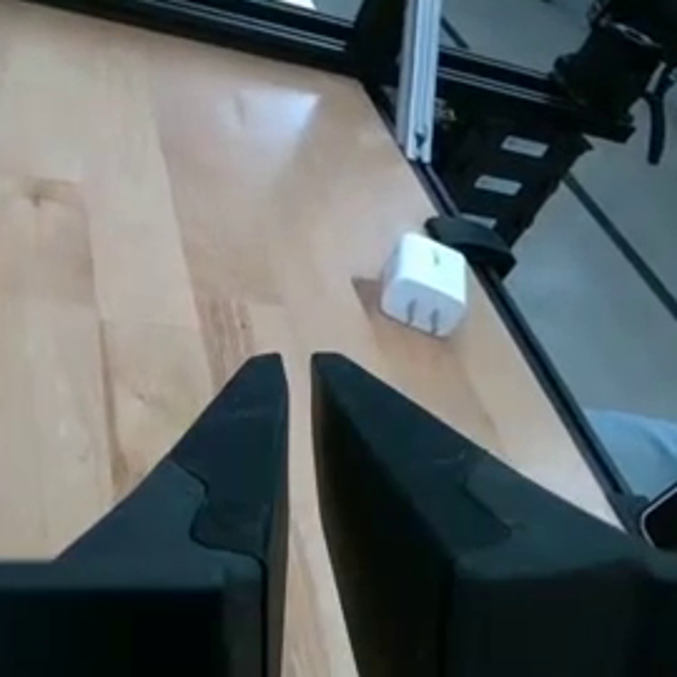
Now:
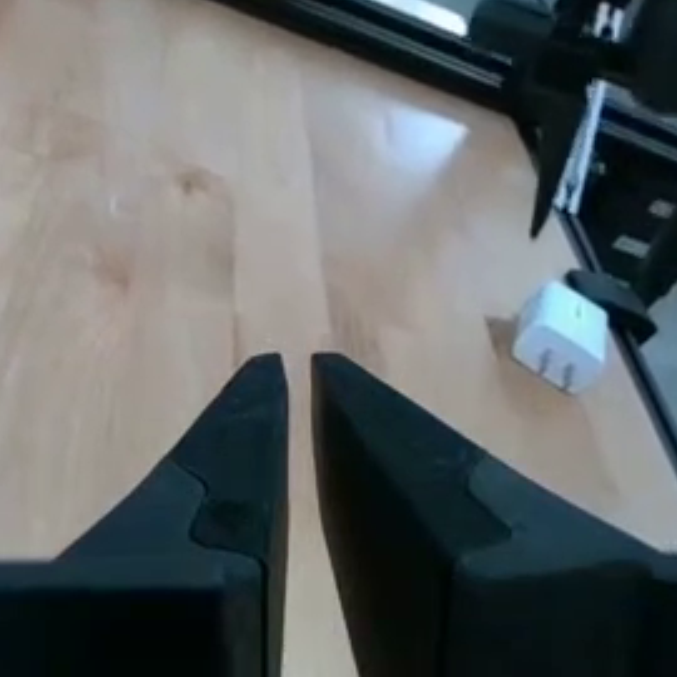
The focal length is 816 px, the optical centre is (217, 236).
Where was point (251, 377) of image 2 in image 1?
on the gripper
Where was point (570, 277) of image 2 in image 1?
[428, 225]
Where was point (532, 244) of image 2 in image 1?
[390, 200]
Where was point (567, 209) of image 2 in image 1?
[421, 159]
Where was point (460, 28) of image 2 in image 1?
out of view
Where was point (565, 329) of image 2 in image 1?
[425, 278]
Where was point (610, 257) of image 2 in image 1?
[471, 197]
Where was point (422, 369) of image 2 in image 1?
[295, 341]
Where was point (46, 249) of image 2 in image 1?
out of view
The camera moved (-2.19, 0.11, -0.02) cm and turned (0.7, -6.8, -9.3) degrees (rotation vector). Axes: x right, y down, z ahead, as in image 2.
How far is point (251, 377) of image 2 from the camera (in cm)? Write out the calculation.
In image 1: it moves with the camera, so can't triangulate
Estimated depth ≈ 9.7 cm
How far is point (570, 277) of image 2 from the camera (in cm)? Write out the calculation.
In image 1: (428, 225)
Lens distortion: small
With the camera's turn undone = (428, 225) rotated by (-0.7, 6.8, 9.3) degrees = (533, 278)
Shift in x = 533 − 570 = -37 px
Pixels from centre = 533 − 217 = 316 px
Depth = (focal length × move right − pixels from centre × move ahead) ÷ shift = (816 × (-2.19) − 316 × (-0.02)) ÷ (-37) = (-1787.04 − (-6.32)) ÷ (-37) = -1780.72 ÷ (-37) = 48.1 cm
